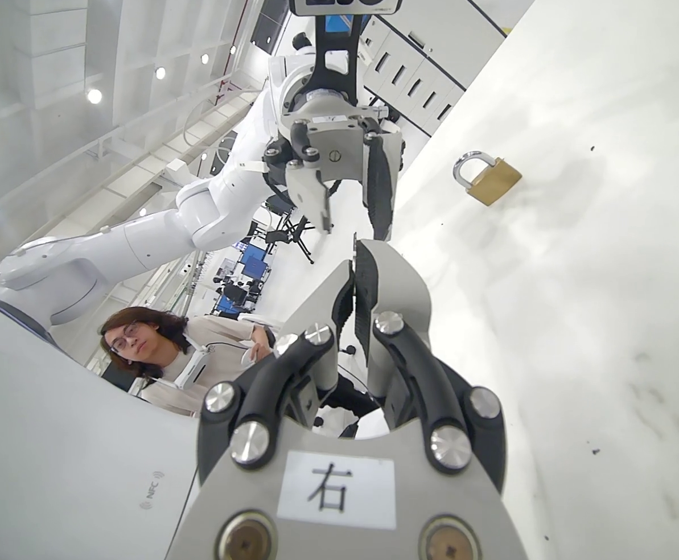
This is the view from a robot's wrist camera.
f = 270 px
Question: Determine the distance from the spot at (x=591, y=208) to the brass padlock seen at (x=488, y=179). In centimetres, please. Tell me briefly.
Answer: It comes to 9.8 centimeters.

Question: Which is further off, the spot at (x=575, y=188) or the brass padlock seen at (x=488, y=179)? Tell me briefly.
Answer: The brass padlock seen at (x=488, y=179) is deeper.

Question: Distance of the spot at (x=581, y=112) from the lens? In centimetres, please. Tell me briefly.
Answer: 21.0 centimeters or so.

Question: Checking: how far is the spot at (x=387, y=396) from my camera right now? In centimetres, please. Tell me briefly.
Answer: It's roughly 9.3 centimeters from the lens.

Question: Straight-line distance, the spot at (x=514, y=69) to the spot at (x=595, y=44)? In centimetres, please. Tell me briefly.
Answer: Just about 11.7 centimeters.

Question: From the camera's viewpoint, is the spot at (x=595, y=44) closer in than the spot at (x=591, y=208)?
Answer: no

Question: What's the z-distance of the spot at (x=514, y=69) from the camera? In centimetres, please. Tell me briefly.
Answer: Maybe 31.8 centimeters.

